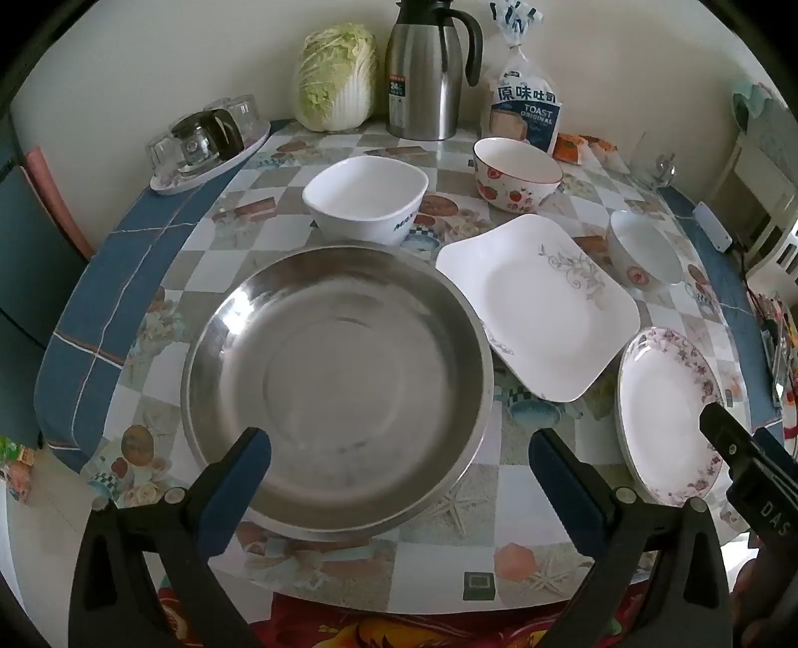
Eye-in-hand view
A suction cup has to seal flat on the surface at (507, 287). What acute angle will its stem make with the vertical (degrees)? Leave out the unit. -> 1
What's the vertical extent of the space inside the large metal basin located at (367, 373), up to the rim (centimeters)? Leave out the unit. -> 3.1
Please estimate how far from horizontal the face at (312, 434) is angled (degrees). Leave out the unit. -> 0
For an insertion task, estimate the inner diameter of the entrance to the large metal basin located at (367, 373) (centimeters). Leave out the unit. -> 22.3
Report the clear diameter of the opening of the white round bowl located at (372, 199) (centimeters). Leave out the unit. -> 10.7
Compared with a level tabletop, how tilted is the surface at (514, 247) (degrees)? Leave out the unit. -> 32
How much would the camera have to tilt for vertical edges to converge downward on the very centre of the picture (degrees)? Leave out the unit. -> 32
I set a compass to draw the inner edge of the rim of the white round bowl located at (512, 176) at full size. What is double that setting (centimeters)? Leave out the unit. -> 10.7
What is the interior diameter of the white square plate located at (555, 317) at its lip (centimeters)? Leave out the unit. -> 18.2
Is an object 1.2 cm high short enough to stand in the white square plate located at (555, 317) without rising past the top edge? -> Yes
